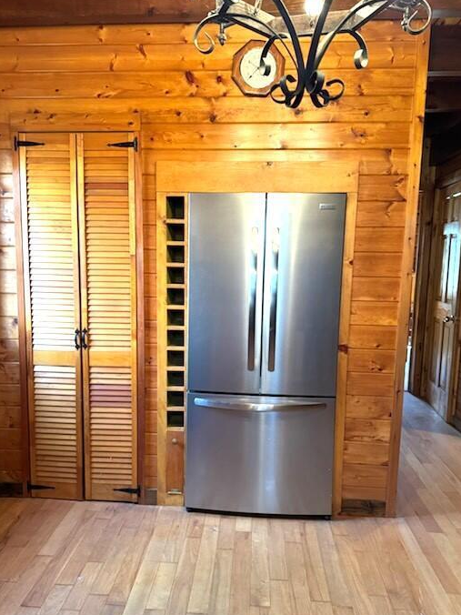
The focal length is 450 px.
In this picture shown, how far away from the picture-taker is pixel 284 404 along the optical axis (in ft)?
8.25

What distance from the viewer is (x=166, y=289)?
2.62 meters

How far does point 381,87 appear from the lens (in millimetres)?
2451

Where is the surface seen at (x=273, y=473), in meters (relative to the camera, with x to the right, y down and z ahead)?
(0.24, 0.95, 2.56)

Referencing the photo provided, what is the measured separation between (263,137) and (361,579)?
7.52ft

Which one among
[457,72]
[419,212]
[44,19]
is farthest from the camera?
[419,212]

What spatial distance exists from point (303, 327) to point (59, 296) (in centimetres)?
141

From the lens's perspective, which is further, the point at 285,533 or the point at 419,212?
the point at 419,212

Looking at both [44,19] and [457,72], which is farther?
[457,72]

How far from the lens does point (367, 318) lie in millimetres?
2544

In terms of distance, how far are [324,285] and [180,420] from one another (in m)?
1.18

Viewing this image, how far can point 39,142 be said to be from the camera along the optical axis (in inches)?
101

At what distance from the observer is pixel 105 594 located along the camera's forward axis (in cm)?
198

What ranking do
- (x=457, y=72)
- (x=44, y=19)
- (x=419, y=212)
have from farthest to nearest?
(x=419, y=212)
(x=457, y=72)
(x=44, y=19)

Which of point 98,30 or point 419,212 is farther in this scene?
point 419,212

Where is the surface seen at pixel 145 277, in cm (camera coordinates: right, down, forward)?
(-49, -17, 263)

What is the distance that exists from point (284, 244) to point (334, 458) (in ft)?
4.14

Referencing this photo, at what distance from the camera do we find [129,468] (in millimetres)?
2699

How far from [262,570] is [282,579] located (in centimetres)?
11

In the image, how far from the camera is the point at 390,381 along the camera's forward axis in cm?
256

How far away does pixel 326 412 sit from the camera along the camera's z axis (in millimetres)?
2530

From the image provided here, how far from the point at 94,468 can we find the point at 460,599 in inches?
79.4

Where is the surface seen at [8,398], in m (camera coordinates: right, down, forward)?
(-1.36, 0.56, 2.73)
